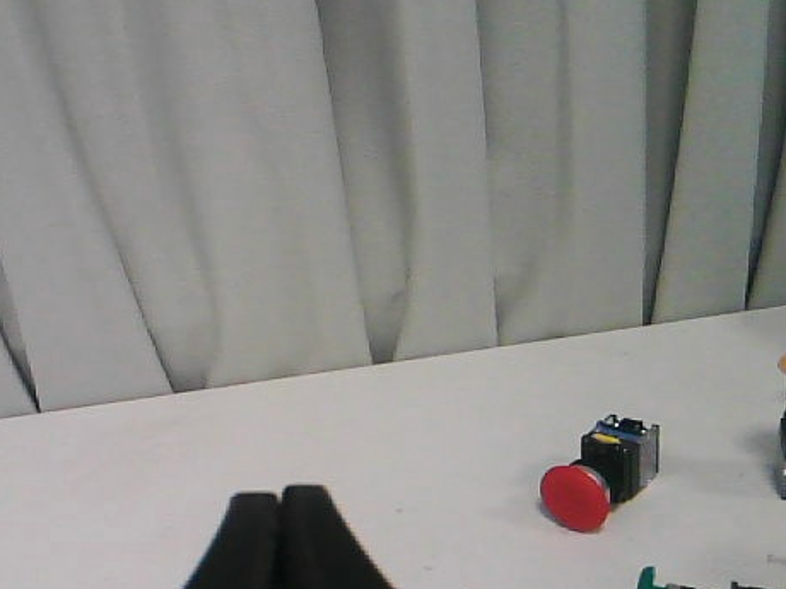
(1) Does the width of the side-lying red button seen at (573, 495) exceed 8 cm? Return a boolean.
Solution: False
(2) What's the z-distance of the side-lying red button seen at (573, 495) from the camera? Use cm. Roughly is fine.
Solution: 45
